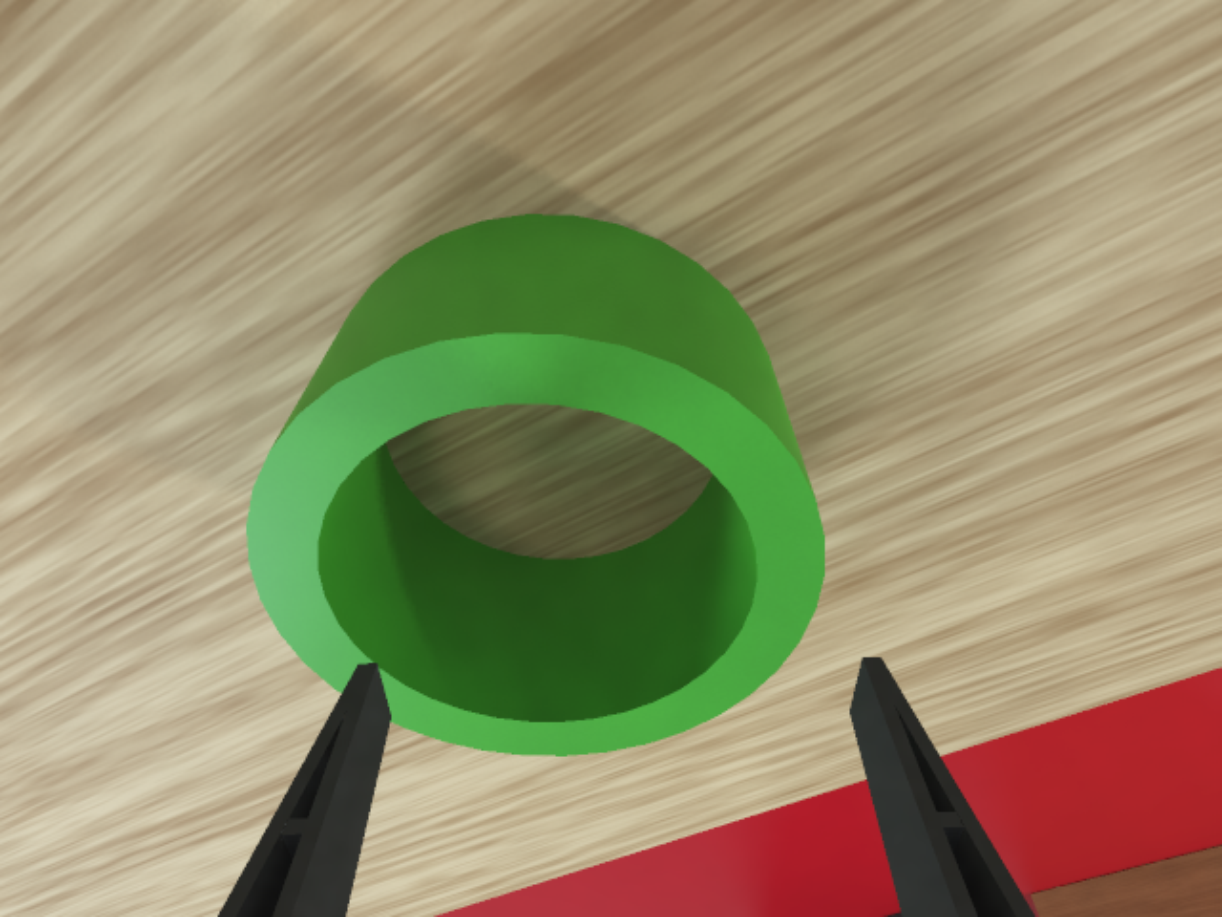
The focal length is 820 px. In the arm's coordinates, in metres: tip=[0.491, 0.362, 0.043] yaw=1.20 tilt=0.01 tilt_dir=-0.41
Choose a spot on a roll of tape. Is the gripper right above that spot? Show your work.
Roll of tape: at (510, 614)
Where the gripper would land: (616, 432)
Offset right in the image ≈ -0.026 m
Offset up in the image ≈ -0.036 m
Image right, in the arm's axes = (cos(yaw), sin(yaw)) = (cos(1.20), sin(1.20)) = (0.362, 0.932)
Image up, in the arm's axes = (-sin(yaw), cos(yaw)) = (-0.932, 0.362)
Move = offset right × image right + offset up × image up = -0.026 × (0.362, 0.932) + (-0.036) × (-0.932, 0.362) = (0.024, -0.037) m
Target = tip + move = (0.491, 0.362) + (0.024, -0.037) = (0.515, 0.325) m
Length of the move = √(0.024² + (-0.037)²) = 0.044 m
Lined up (within 0.02 m)? 0.044 ≥ 0.02, so no
